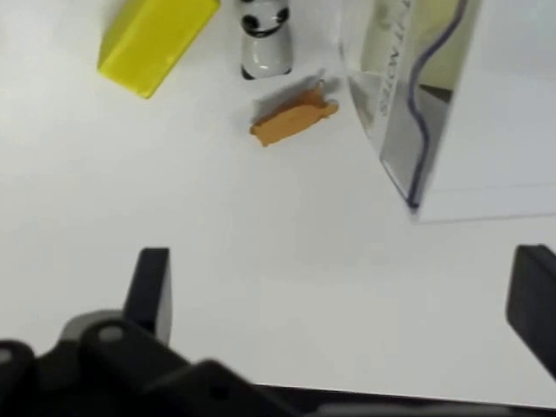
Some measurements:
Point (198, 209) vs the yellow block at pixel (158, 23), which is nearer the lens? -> the yellow block at pixel (158, 23)
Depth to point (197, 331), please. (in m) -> about 0.487 m
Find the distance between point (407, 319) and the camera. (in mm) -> about 510 mm
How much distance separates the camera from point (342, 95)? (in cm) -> about 35.8 cm
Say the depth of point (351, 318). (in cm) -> about 50.1 cm
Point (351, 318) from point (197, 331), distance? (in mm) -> about 119 mm
